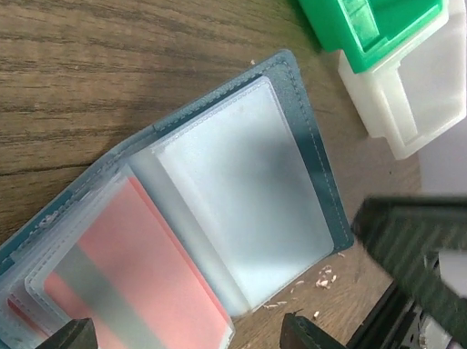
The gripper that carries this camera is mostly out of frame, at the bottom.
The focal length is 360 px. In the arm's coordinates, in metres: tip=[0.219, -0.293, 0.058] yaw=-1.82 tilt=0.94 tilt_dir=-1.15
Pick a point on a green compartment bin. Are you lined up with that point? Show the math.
Green compartment bin: pixel (366, 22)
Spot straight below the gripper: (119, 322)
Gap right in the image ≈ 0.187 m
Gap up in the image ≈ 0.177 m
Image right, in the arm's axes = (cos(yaw), sin(yaw)) = (cos(-1.82), sin(-1.82)) = (-0.247, -0.969)
Image up, in the arm's axes = (-sin(yaw), cos(yaw)) = (0.969, -0.247)
Move = gap right × image right + gap up × image up = 0.187 × (-0.247, -0.969) + 0.177 × (0.969, -0.247) = (0.125, -0.225) m
New position = tip + move = (0.219, -0.293) + (0.125, -0.225) = (0.344, -0.518) m
Distance to move = √(0.125² + (-0.225)²) = 0.257 m
Lined up (within 0.02 m)? 0.257 ≥ 0.02, so no
